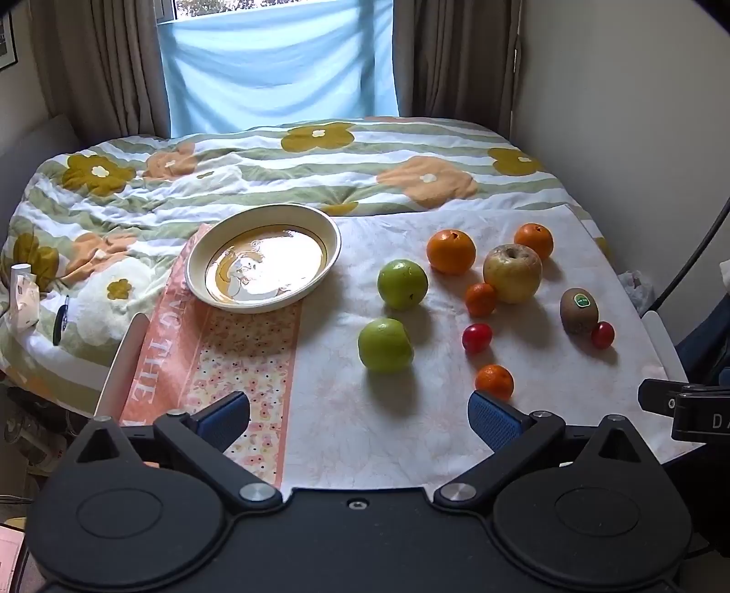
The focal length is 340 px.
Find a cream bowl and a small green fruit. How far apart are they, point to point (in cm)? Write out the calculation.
Cream bowl: at (308, 219), depth ≈ 45.2 cm
Small green fruit: at (383, 345), depth ≈ 29.8 cm
Gap across the image ≈ 18.3 cm
Depth gap = 45.2 - 29.8 = 15.4 cm
Straight-line distance = √(gap across the image² + depth gap²) = √(18.3² + 15.4²) = 23.9 cm
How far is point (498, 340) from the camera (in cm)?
34.5
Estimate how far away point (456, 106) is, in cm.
131.4
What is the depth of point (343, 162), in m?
0.979
